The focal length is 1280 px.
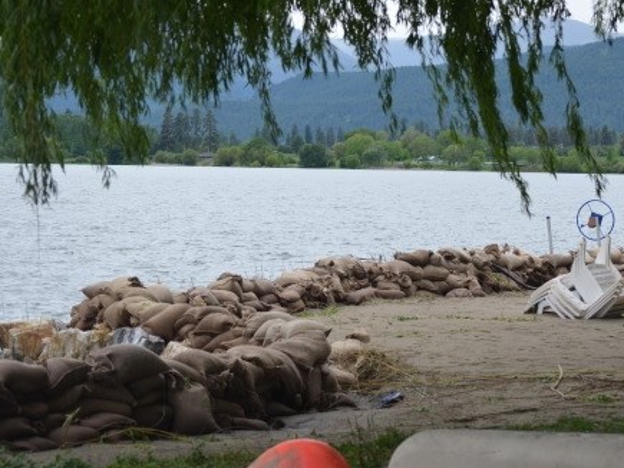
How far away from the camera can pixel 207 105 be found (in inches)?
292

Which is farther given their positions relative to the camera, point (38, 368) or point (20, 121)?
point (38, 368)

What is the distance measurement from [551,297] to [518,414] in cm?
898

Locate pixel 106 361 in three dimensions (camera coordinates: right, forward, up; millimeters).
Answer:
(-1556, 9794, -964)

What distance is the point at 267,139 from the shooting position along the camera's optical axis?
25.8 ft

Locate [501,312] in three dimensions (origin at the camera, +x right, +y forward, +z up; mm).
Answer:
(3032, 20409, -1252)

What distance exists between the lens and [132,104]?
6.93m

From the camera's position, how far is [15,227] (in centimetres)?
6622

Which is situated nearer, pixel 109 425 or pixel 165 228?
pixel 109 425

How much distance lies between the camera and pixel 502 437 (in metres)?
6.22

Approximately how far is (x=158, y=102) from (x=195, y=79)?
0.25m

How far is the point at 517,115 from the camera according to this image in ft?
26.4

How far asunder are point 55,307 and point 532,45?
24.5m

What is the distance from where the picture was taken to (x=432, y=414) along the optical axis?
10.8 m

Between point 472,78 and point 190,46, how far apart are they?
6.26ft

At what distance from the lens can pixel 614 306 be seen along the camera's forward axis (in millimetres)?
18320

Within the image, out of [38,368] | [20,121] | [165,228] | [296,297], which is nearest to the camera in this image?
[20,121]

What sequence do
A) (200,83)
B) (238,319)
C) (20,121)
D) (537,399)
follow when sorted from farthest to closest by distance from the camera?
1. (238,319)
2. (537,399)
3. (200,83)
4. (20,121)

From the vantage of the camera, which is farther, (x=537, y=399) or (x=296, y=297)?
(x=296, y=297)

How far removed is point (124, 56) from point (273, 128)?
1.36 metres

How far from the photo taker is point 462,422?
1008cm

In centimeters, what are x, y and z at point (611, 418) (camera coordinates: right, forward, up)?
(226, 956, -139)

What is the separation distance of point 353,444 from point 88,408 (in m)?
2.20
